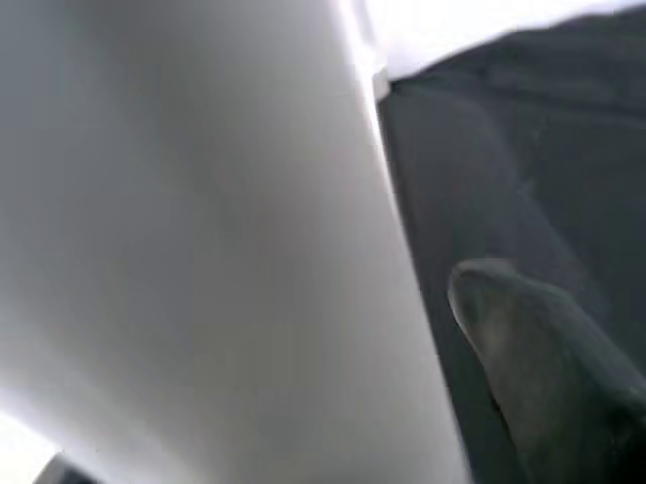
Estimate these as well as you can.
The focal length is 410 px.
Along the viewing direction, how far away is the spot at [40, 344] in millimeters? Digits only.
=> 177
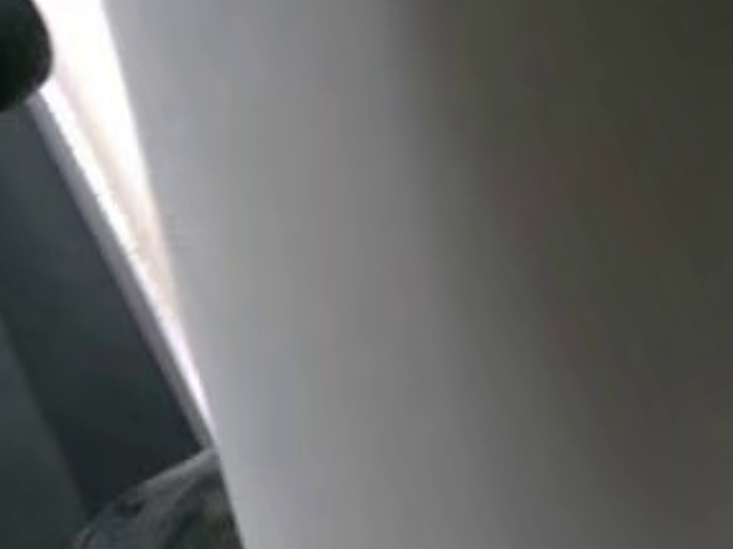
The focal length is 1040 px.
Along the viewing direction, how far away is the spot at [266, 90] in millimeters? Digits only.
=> 47
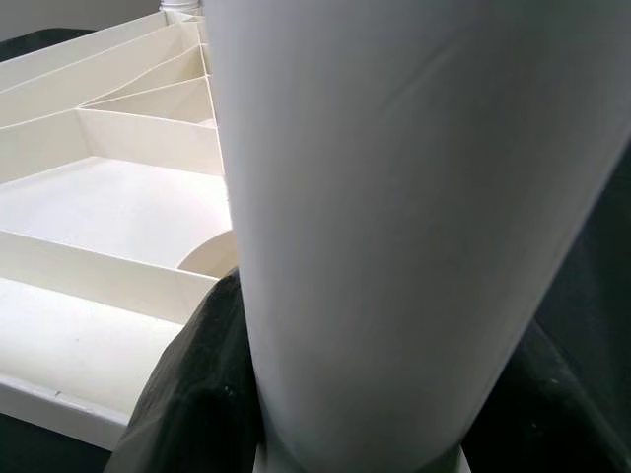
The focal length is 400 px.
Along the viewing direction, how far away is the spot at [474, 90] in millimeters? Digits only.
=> 40
